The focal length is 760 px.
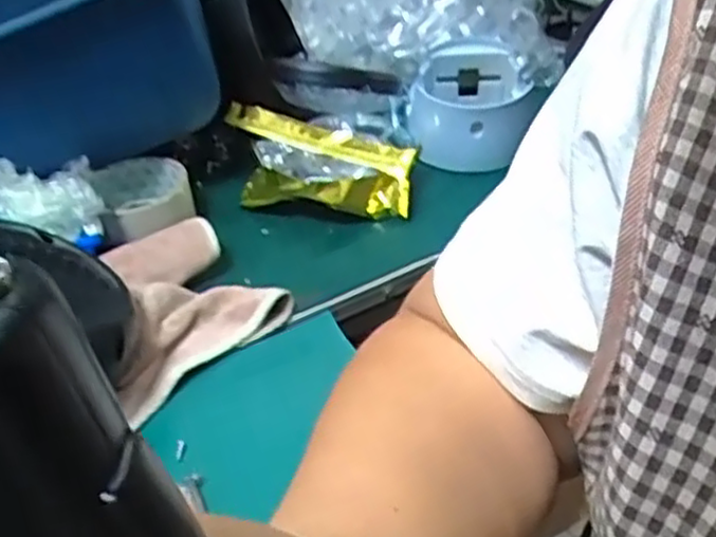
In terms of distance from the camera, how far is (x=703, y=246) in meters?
0.237

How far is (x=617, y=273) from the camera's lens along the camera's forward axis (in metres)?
0.259

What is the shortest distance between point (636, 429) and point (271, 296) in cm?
29.5

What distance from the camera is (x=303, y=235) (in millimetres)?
580

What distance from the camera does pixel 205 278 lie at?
0.540m

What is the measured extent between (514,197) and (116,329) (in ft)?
0.732

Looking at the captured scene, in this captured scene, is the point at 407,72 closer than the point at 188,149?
No

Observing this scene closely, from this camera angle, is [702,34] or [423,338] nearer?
[702,34]

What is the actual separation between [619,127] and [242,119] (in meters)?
0.422

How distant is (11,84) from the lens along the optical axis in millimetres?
638

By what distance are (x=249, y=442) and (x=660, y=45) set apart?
1.248 feet

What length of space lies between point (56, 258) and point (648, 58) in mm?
329

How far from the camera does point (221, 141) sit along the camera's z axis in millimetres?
680

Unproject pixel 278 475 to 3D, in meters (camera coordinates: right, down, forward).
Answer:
(-0.058, 0.150, 0.552)

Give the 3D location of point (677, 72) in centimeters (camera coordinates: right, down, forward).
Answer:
(10.1, -6.2, 24.2)

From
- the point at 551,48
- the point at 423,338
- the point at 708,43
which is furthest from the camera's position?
the point at 551,48

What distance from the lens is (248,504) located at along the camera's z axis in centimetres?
54.4

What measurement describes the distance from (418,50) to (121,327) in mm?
444

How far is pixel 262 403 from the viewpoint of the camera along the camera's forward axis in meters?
0.524

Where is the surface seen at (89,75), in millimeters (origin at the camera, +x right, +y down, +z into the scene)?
(-249, -179, 705)

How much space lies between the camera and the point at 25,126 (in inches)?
29.80

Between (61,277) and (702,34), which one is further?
(61,277)

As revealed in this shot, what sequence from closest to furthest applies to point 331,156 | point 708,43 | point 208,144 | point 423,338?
1. point 708,43
2. point 423,338
3. point 331,156
4. point 208,144
